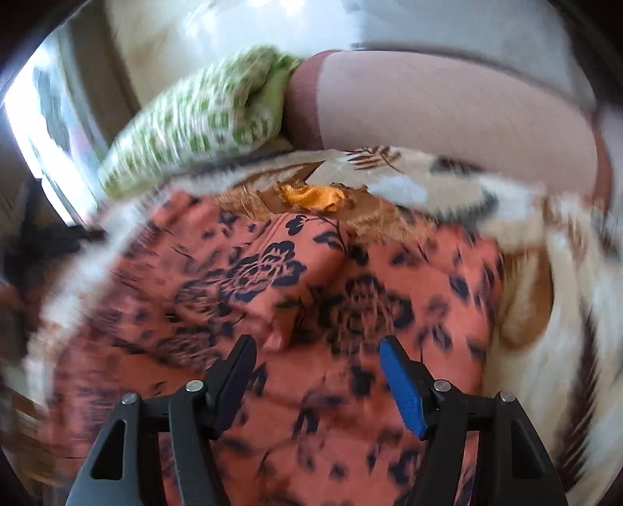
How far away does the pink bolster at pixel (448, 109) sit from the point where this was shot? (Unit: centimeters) Roughly 29.7 cm from the viewpoint.
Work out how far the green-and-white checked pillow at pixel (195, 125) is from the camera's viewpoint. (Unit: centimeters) About 34.3 cm from the camera.
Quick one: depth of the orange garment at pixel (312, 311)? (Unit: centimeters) Depth: 18.9 cm.
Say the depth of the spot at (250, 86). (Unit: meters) 0.357 m or so.
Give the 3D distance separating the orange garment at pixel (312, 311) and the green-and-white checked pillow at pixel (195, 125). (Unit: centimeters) Roughly 41.2 cm in a straight line.
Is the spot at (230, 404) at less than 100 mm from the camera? Yes.
